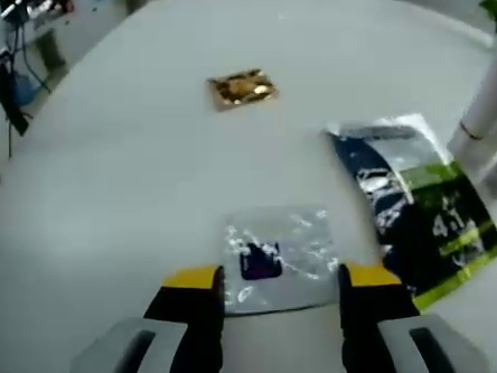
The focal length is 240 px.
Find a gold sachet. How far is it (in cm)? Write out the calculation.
Location: (242, 89)
Opposite edges: (213, 95), (270, 81)
Size in pixels = sqrt((270 - 213)**2 + (95 - 81)**2) = 59 px
Actual size ~ 6.1 cm
Depth = focal length * actual size / size in pixels = 240 * 6.1 / 59 = 24.8 cm
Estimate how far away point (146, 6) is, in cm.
63.6
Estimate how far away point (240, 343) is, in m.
0.096
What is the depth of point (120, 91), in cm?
24.3
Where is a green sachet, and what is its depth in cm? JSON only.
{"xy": [419, 208], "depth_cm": 13.9}
